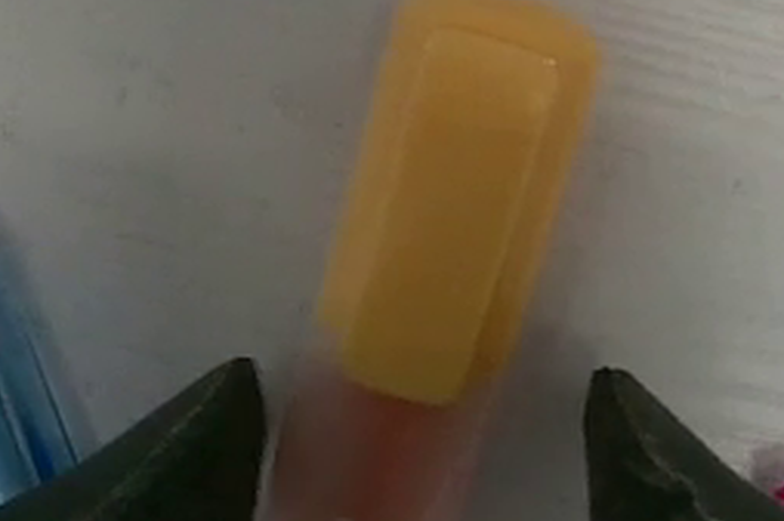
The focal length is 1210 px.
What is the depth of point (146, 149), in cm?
14.6
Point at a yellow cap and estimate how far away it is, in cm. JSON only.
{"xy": [489, 75], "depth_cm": 13.0}
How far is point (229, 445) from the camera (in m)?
0.13
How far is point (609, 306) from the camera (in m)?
0.15
